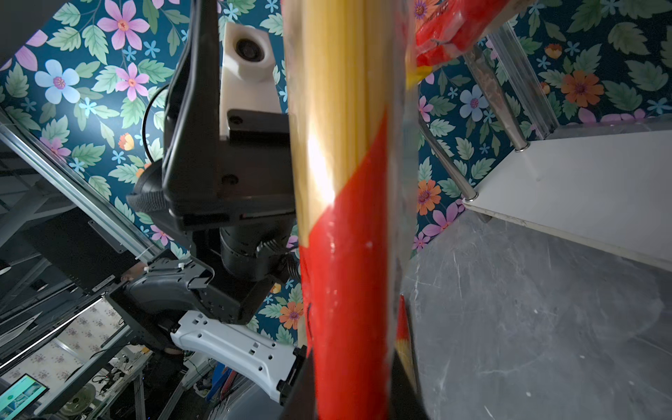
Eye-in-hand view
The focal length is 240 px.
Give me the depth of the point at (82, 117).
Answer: 54 cm
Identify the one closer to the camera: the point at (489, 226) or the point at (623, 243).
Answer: the point at (623, 243)
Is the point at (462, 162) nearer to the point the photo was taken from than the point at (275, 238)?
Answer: nope
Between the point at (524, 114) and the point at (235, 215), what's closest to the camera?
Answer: the point at (235, 215)
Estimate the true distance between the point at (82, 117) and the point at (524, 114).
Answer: 112 cm
